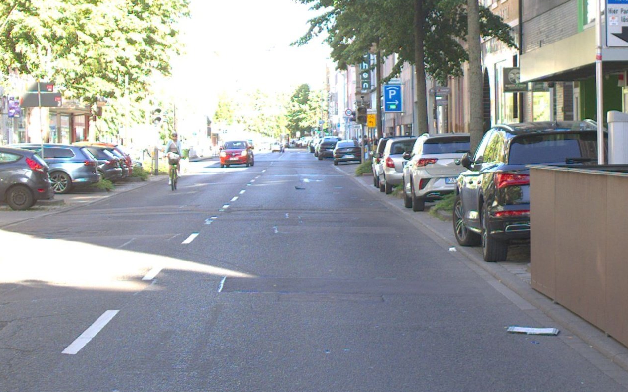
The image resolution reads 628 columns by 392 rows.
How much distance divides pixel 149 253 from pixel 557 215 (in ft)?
22.8

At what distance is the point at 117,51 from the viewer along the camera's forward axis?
51.9m

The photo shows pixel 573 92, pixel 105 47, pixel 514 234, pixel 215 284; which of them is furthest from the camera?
pixel 105 47

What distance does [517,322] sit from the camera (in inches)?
551

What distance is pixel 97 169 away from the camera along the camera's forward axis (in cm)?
4954

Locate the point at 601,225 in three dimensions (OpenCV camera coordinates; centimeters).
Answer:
(229, 23, 1354)

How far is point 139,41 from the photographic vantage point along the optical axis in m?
61.3

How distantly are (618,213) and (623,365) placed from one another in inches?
63.6

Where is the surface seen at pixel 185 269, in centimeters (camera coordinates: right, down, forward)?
(-141, 80, 1861)

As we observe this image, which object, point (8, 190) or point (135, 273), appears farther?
point (8, 190)

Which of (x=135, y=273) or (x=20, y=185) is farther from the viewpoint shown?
(x=20, y=185)

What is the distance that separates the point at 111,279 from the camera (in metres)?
17.6

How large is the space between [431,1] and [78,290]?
27.5m

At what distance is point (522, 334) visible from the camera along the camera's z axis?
1322 centimetres

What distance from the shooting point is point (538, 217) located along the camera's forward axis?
64.4ft

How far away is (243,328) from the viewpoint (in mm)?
13049

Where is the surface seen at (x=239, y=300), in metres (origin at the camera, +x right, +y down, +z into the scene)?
(-0.67, 0.93, 15.29)

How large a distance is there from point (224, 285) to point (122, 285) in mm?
1058

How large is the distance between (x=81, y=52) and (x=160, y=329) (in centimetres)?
4013

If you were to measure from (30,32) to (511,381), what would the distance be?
33.4 m

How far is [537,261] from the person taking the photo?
1980cm

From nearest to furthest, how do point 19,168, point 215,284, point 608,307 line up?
point 608,307 → point 215,284 → point 19,168

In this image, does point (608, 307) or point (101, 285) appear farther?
point (101, 285)
